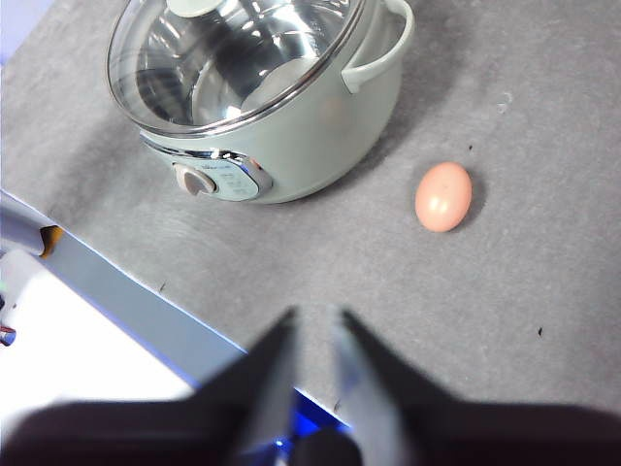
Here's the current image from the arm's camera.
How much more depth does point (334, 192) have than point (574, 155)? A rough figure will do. The gap is 69mm.
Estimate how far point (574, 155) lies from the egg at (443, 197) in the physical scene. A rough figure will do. Straight line: 113mm.
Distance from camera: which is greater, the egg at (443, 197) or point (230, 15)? Point (230, 15) is deeper.
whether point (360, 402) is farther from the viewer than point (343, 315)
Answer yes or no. no
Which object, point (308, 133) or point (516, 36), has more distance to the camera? It would be point (516, 36).
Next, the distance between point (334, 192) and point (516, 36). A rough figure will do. It comes to 226mm.
